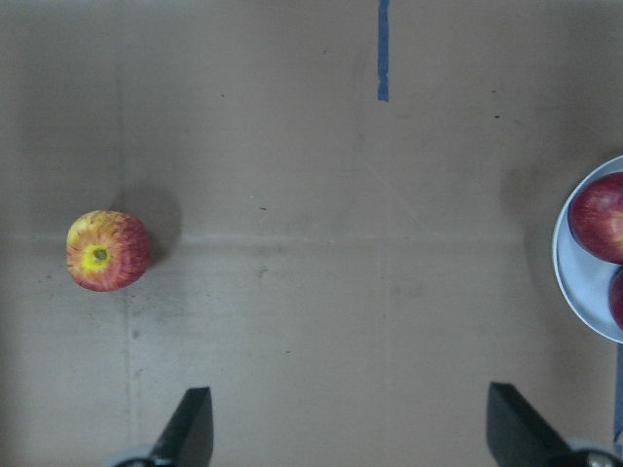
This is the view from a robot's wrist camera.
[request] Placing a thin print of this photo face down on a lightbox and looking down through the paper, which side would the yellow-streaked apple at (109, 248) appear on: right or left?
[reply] right
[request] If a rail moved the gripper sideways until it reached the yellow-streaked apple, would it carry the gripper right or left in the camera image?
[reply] left
